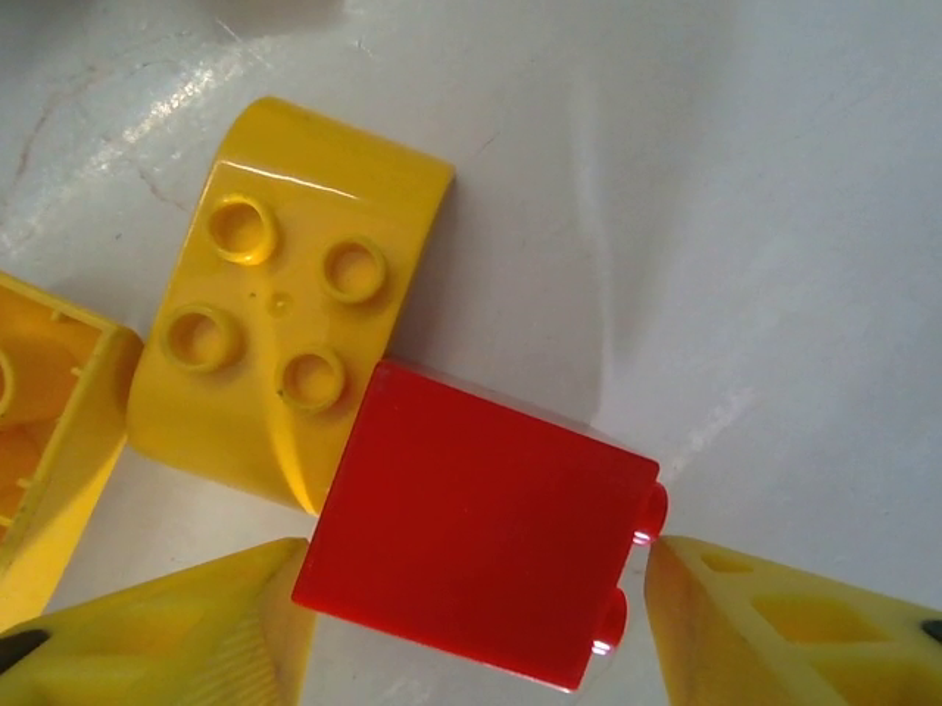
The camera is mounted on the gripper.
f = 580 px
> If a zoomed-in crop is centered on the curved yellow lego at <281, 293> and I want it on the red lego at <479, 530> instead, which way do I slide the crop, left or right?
right
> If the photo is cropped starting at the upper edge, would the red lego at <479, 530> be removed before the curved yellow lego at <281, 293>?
no
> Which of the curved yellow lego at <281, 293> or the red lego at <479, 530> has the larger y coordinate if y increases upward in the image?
the curved yellow lego
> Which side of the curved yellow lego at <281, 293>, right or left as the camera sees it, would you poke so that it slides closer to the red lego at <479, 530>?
left
